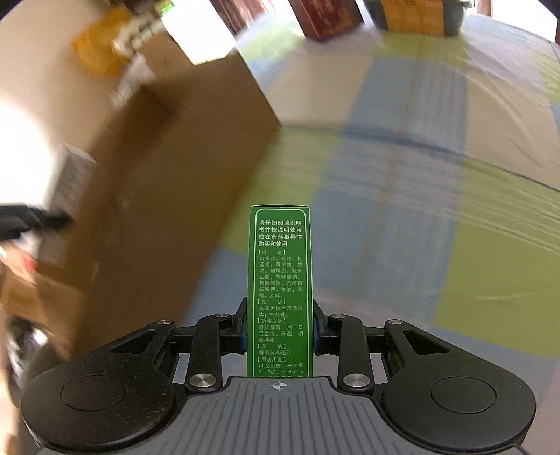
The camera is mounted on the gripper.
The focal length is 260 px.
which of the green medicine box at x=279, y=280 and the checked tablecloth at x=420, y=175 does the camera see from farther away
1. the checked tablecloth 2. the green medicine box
1.
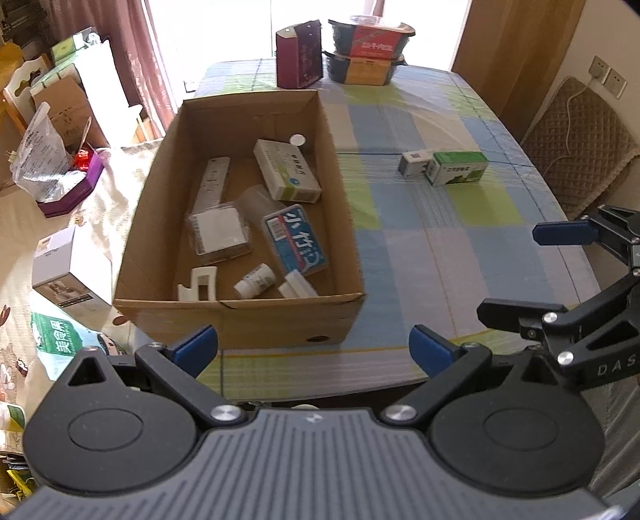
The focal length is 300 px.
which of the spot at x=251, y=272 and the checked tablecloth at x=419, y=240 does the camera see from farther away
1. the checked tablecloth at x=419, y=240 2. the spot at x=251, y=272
1.
